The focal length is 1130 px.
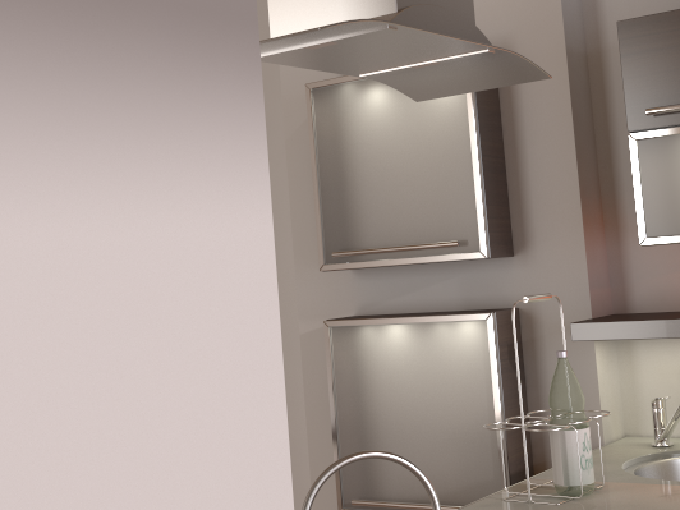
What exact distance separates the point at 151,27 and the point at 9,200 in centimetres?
26

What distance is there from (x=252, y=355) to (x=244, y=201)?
0.17 meters

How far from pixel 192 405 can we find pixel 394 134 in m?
2.29

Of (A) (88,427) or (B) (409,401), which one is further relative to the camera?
(B) (409,401)

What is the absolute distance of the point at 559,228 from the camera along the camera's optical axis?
10.7 feet

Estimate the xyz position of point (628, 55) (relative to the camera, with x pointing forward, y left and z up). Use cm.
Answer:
(295, -76, 52)

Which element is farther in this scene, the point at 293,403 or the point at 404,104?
the point at 293,403

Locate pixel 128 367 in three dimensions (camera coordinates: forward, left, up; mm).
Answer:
(1113, 206, -109)

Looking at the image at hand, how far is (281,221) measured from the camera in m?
4.05

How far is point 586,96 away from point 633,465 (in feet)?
3.50

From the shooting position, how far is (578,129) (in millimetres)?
3251

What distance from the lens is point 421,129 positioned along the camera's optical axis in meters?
3.34

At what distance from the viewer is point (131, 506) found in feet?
3.62

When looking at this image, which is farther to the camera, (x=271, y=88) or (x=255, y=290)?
(x=271, y=88)

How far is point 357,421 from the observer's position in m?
3.51

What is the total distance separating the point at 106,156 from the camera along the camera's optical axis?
1106mm

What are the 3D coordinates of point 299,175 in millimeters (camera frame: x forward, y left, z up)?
(3808, 136, 268)

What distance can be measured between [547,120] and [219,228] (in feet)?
7.21

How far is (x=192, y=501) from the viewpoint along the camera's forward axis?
3.85 ft

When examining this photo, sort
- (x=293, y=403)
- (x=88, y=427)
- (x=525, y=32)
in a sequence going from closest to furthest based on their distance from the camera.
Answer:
(x=88, y=427)
(x=525, y=32)
(x=293, y=403)

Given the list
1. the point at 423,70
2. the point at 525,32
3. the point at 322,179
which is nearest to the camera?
the point at 423,70

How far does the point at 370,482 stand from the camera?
3491 mm

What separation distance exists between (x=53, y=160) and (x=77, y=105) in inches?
2.5
